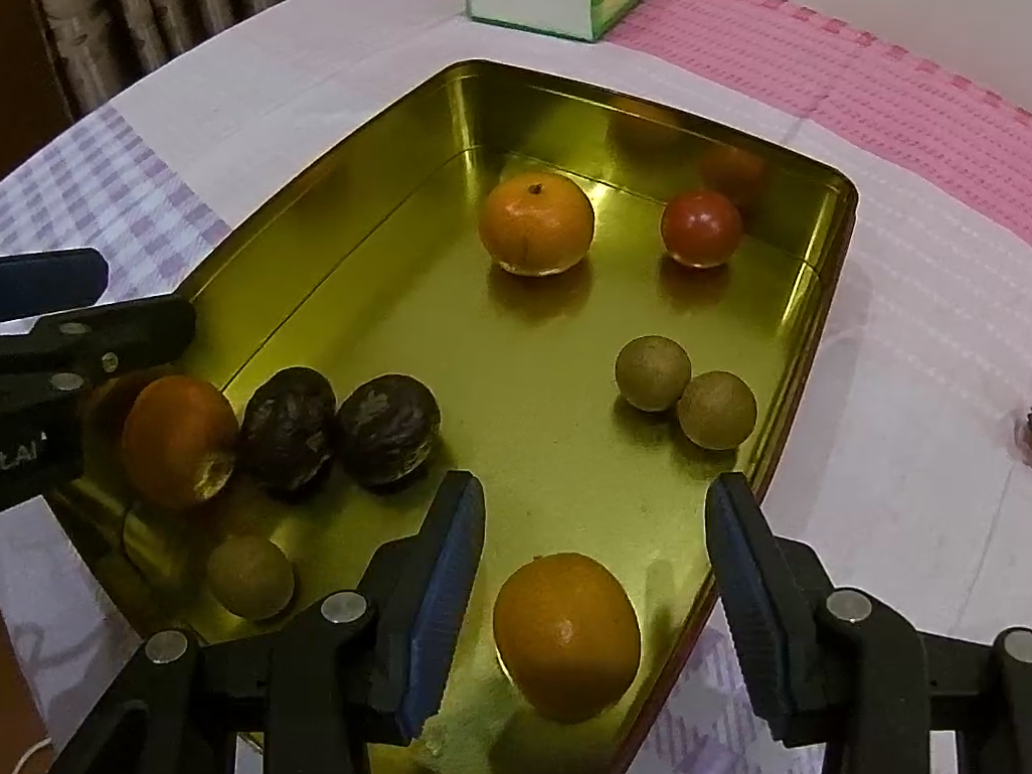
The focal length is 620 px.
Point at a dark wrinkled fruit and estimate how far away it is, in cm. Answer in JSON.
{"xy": [287, 434], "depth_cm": 15.8}
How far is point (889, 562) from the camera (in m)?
0.169
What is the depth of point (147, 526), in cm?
16.0
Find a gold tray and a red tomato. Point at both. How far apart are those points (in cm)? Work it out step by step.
Gold tray: at (359, 275), depth ≈ 22.9 cm
Red tomato: at (700, 224), depth ≈ 22.1 cm
Gap in the image plane ≈ 13.1 cm
Depth gap = 22.9 - 22.1 = 0.8 cm
Straight-line distance = √(gap in the image plane² + depth gap²) = √(13.1² + 0.8²) = 13.1 cm
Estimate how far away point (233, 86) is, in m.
0.329
